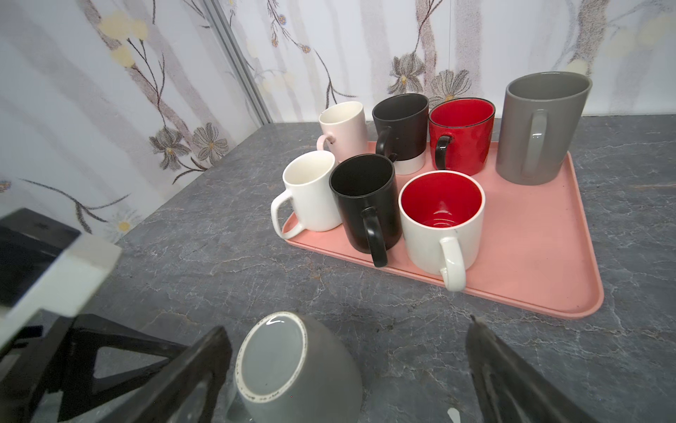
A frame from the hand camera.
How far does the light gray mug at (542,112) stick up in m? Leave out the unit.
0.116
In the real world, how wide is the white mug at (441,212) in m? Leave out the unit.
0.076
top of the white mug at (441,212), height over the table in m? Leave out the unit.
0.083
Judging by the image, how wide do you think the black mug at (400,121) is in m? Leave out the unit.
0.079
